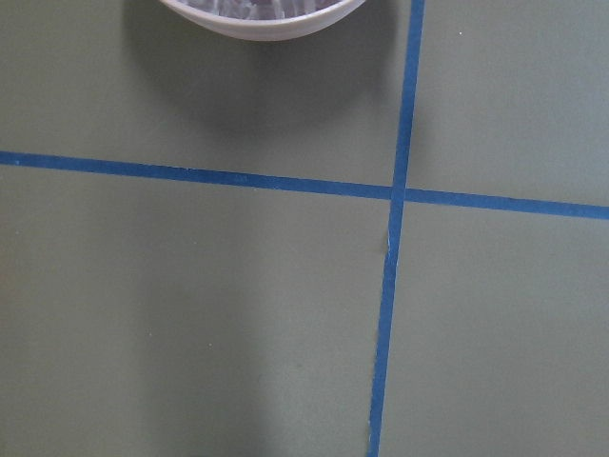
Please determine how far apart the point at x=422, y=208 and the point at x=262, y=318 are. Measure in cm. approximately 14.9 centimeters
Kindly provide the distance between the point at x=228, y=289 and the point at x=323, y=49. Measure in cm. approximately 19.6 centimeters
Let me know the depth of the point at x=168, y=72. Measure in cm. approximately 33.1 centimeters
